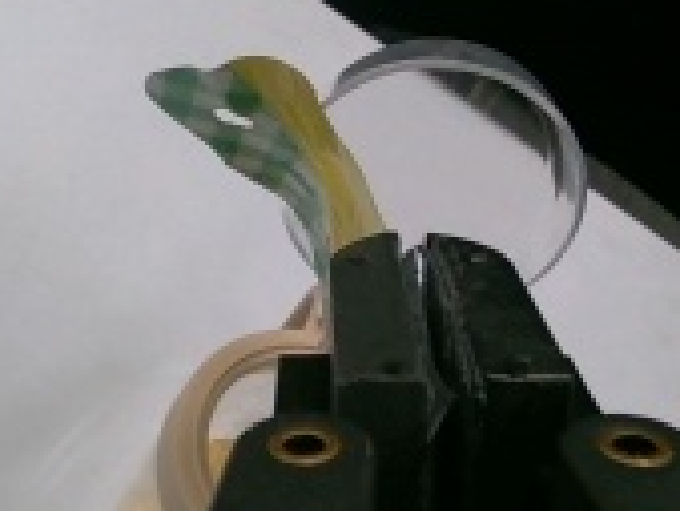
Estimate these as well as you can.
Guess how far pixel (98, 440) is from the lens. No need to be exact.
307 mm

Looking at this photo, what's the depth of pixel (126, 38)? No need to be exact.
431 mm

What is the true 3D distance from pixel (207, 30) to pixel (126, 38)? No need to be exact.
46 mm

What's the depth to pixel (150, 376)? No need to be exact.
330 mm

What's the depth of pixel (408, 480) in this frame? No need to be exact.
83 mm

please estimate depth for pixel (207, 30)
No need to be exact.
458 mm

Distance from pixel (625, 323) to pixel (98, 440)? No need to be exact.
276 mm

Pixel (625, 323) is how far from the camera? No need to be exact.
452 mm

